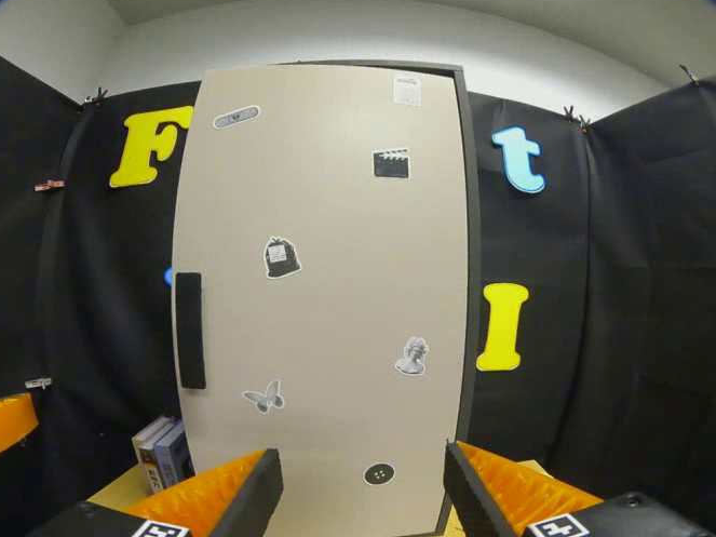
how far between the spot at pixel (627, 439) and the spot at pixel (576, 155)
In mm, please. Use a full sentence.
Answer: Measured in 3D, the distance from the spot at pixel (627, 439) to the spot at pixel (576, 155) is 1085 millimetres.
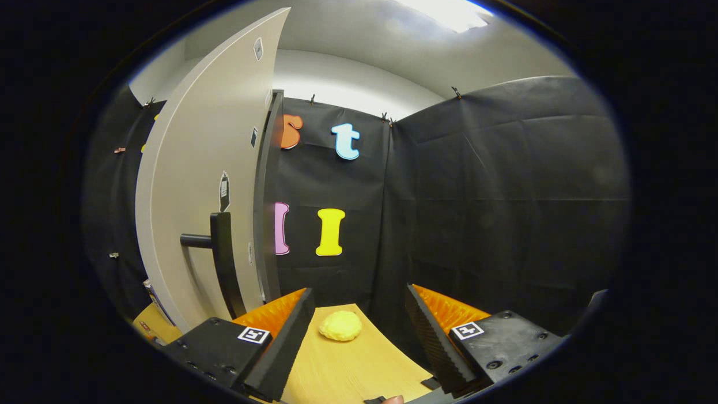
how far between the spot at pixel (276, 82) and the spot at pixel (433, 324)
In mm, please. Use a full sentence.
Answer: Measured in 3D, the distance from the spot at pixel (276, 82) to the spot at pixel (433, 324) is 1390 millimetres.
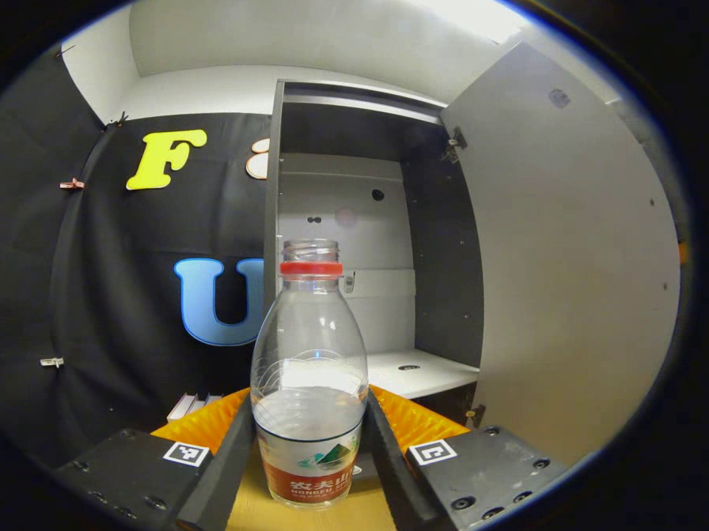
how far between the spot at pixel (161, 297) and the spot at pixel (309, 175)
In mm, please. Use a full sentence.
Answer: Measured in 3D, the distance from the spot at pixel (161, 297) to the spot at pixel (309, 175) is 595 millimetres.
